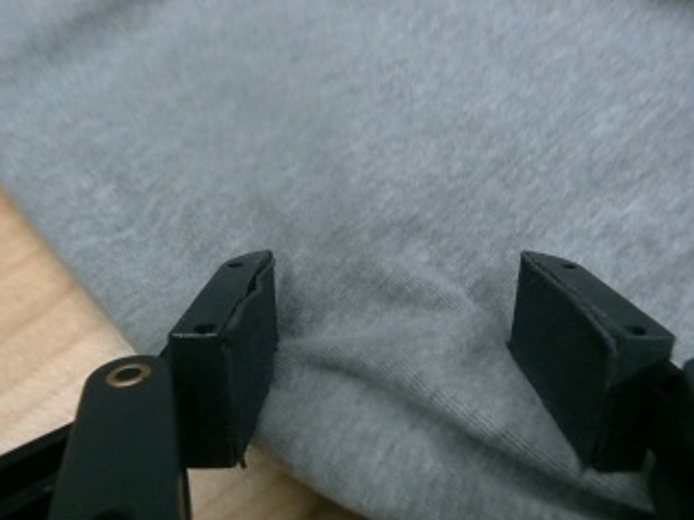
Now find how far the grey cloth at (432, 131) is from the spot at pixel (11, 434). ~11.9 cm
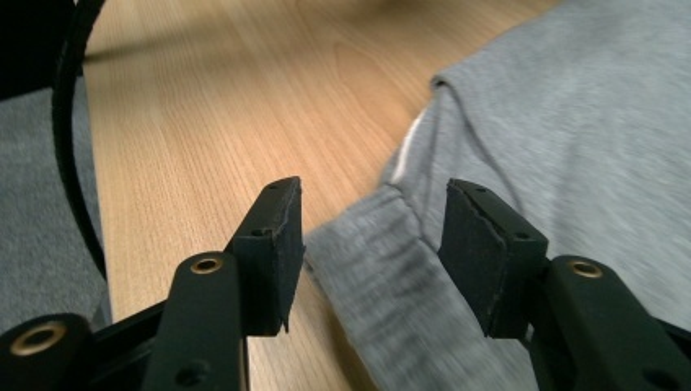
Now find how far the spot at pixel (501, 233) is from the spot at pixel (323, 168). ~9.5 cm
